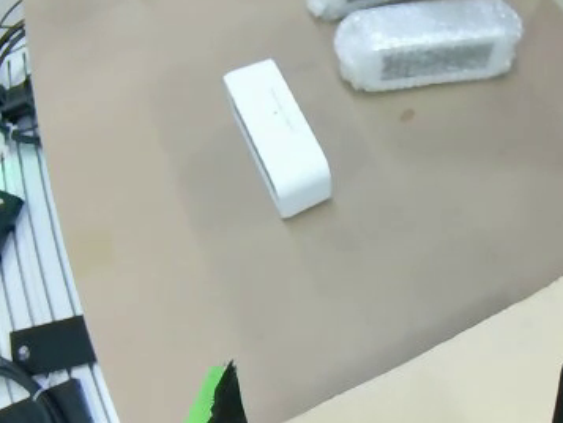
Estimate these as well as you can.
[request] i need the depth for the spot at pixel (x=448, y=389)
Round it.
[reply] 32 cm or so.
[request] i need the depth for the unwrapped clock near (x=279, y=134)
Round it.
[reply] 47 cm or so.
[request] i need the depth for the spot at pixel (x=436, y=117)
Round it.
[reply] 54 cm or so.
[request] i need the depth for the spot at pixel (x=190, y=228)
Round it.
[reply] 52 cm or so.
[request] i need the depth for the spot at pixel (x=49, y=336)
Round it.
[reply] 64 cm or so.
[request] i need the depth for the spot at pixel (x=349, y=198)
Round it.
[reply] 51 cm or so.
